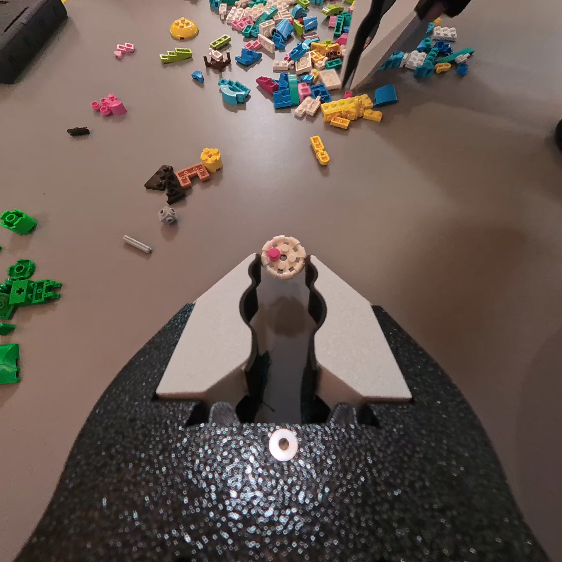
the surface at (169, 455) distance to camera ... 4.8 centimetres.
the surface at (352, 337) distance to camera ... 8.0 centimetres.
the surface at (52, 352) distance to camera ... 15.1 centimetres.
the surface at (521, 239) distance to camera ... 17.8 centimetres.
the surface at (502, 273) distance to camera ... 16.9 centimetres.
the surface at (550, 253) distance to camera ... 17.4 centimetres.
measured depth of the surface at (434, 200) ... 19.1 centimetres.
